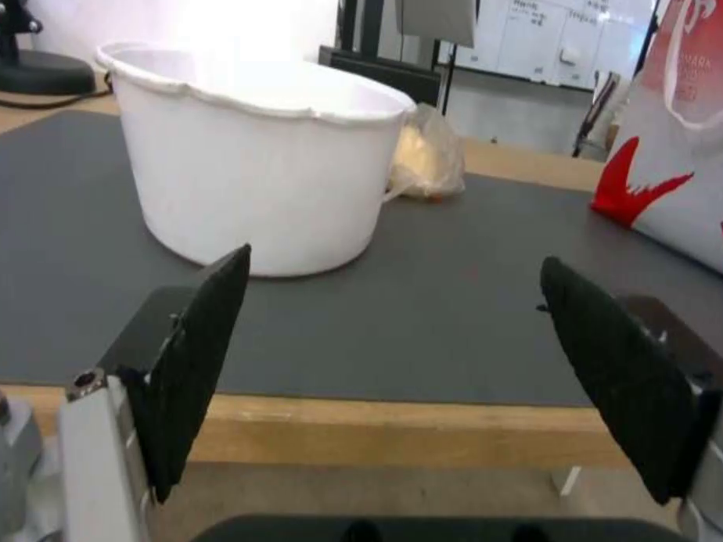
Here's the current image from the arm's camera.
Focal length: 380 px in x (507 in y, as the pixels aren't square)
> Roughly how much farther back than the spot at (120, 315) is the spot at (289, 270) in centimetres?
5.5
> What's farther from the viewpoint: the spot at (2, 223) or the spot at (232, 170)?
spot at (2, 223)
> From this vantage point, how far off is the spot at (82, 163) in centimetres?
36.5
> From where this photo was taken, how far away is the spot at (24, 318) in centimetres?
20.2
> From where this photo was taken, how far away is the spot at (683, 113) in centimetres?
40.1
